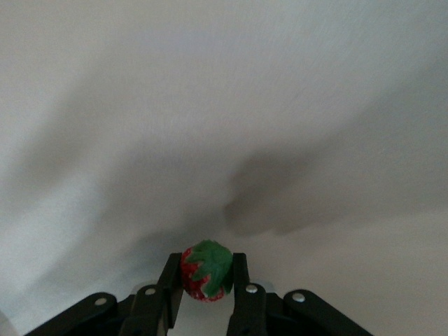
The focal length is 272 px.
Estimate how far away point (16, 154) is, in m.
0.21
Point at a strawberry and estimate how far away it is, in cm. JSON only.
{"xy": [207, 272], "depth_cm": 14.1}
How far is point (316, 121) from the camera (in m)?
0.17
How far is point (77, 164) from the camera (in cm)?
20.4
